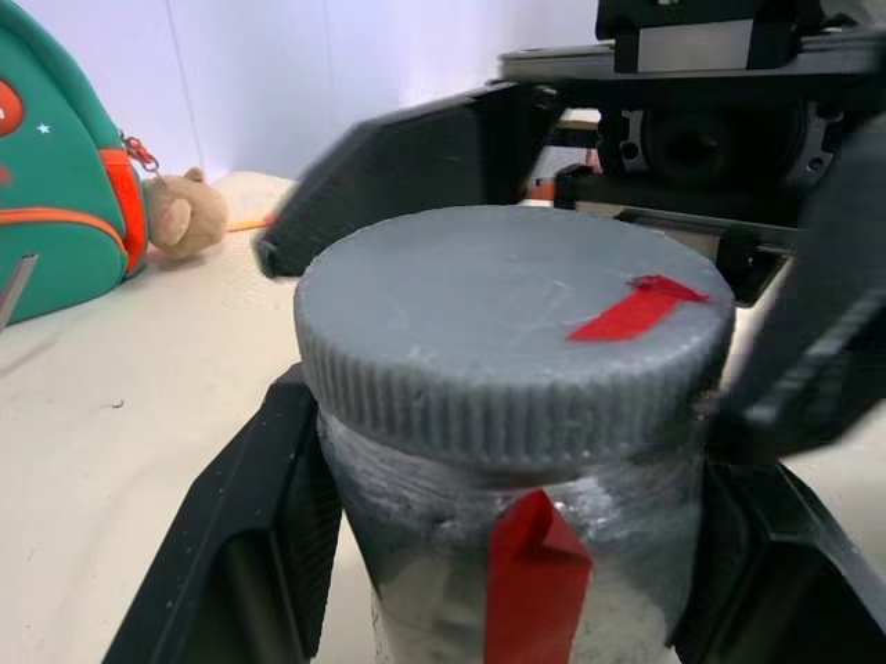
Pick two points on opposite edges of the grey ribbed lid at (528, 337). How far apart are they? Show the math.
Actual span: about 4.6 cm
Endpoints: (299, 337), (728, 337)
Apparent span = 728 - 299 = 429 px
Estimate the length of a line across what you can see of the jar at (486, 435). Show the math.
Actual span: about 4.3 cm
Endpoints: (321, 435), (698, 435)
Apparent span = 698 - 321 = 377 px
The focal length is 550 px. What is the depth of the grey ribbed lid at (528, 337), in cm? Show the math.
Depth = focal length * actual span / apparent span = 550 * 4.6 / 429 = 5.9 cm
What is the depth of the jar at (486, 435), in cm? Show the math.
Depth = focal length * actual span / apparent span = 550 * 4.3 / 377 = 6.3 cm
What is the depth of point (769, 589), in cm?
6.0
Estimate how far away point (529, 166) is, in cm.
12.8
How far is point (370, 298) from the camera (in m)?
0.062
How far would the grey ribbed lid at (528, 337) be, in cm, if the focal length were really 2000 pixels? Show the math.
Depth = focal length * actual span / apparent span = 2000 * 4.6 / 429 = 21.4 cm
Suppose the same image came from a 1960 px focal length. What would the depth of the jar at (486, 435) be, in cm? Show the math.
Depth = focal length * actual span / apparent span = 1960 * 4.3 / 377 = 22.4 cm
